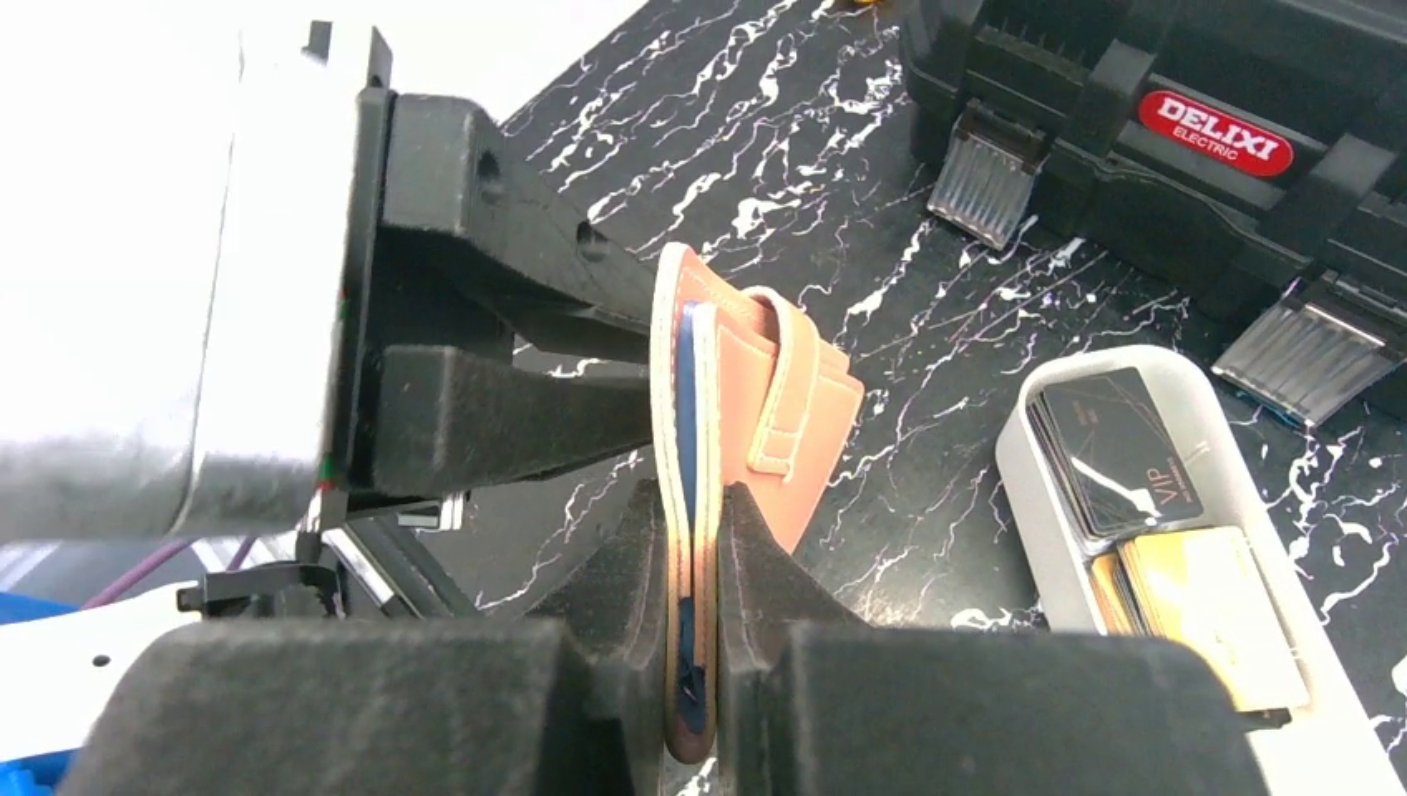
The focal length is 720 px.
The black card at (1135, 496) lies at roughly 37.9 centimetres from the camera.
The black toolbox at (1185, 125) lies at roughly 39.1 centimetres from the camera.
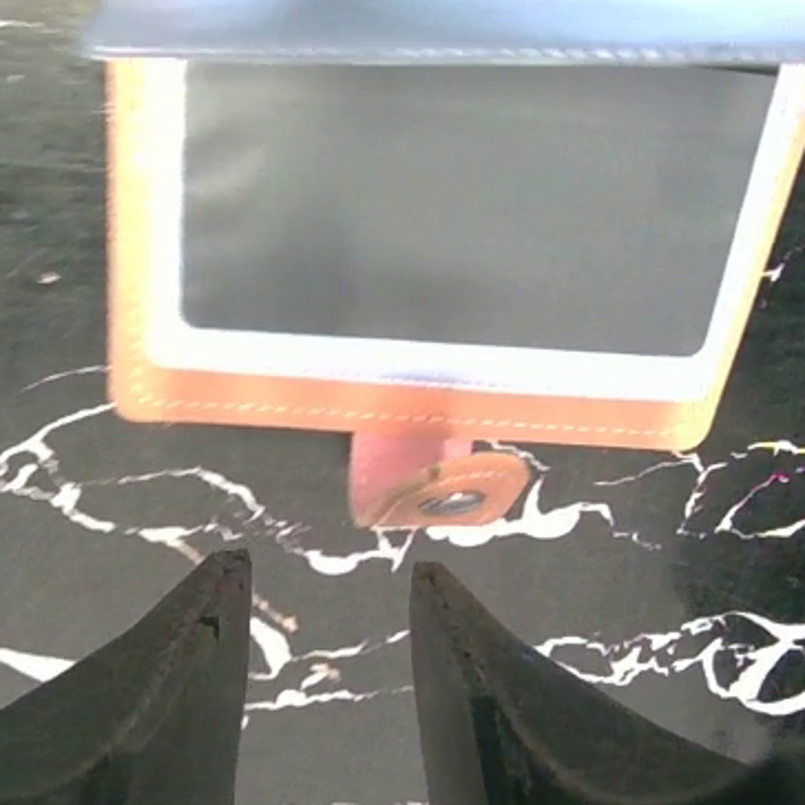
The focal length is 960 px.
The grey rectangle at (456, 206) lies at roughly 14.7 centimetres from the camera.
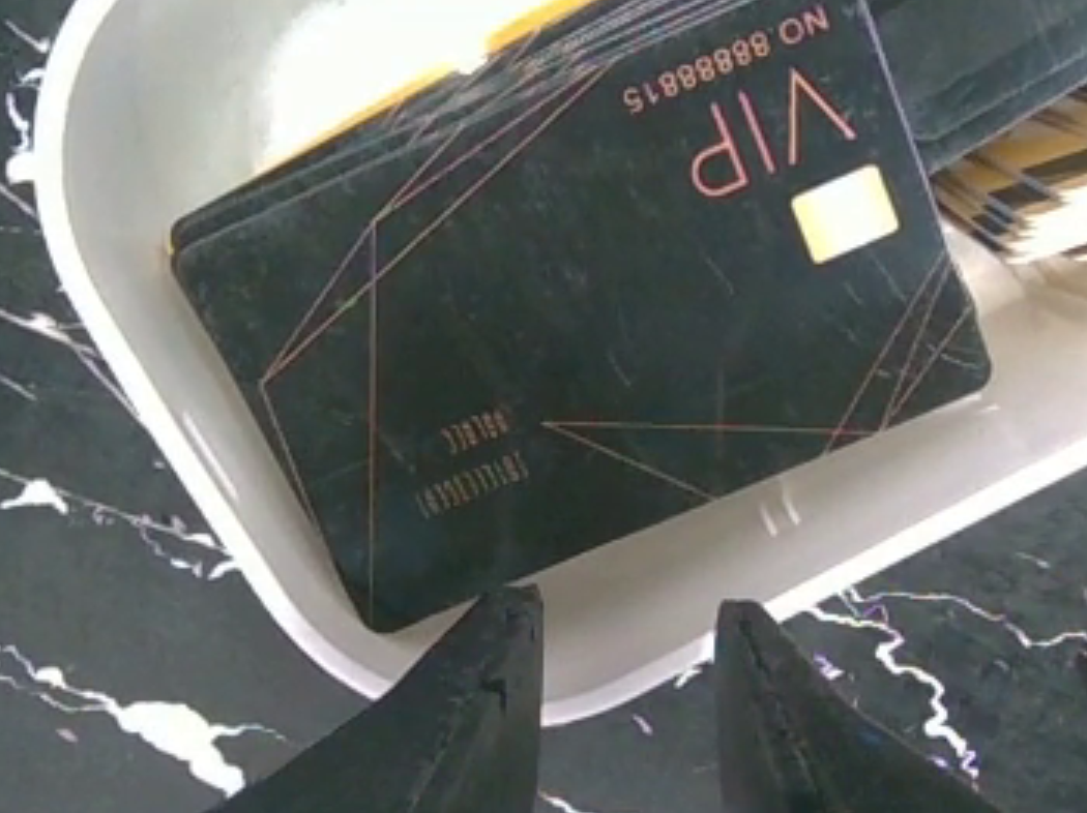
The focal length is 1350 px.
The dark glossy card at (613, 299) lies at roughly 16.0 centimetres from the camera.
